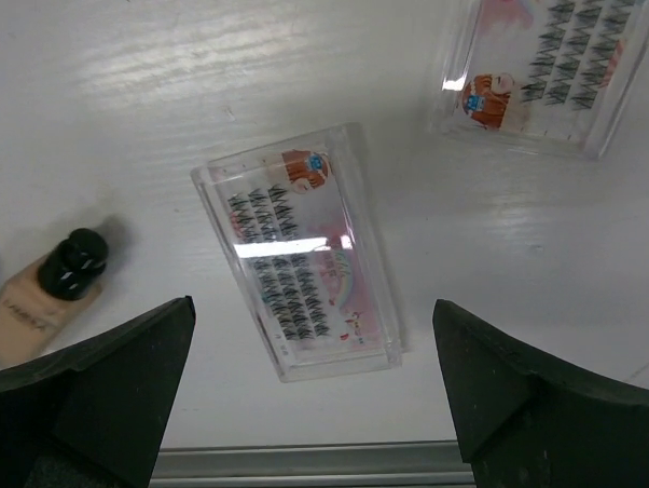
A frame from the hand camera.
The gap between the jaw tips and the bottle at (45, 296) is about 0.127 m.
